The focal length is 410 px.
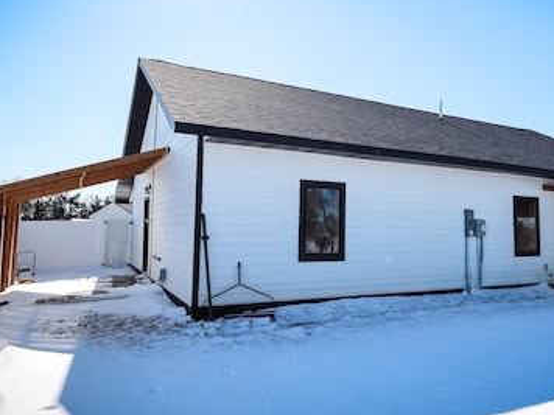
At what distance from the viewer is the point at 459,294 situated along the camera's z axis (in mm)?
8988

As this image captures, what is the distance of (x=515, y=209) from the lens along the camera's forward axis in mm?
9973

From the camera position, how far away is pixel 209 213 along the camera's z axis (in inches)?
290

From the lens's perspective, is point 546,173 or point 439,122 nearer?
point 546,173

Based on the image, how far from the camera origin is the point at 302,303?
25.6 ft

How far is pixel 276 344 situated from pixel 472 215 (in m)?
6.17

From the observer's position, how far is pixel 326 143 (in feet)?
25.0

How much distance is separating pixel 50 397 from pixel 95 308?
4.54 meters

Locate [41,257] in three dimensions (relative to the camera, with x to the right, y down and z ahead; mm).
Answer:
(-8796, 1866, 17935)

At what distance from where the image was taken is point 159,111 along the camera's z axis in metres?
11.1

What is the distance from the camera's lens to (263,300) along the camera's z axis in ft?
25.0

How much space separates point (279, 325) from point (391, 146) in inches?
166

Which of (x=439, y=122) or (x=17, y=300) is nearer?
(x=17, y=300)

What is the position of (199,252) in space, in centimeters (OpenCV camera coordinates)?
(-120, 75, 732)

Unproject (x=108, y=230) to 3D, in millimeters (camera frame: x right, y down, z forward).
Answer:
(-6742, 922, 18773)

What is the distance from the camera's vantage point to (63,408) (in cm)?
387

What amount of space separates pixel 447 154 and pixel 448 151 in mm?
362

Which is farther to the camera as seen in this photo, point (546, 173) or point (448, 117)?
point (448, 117)

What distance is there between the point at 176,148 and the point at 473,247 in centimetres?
721

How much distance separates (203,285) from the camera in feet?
24.1

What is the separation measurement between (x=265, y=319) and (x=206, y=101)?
4354 millimetres
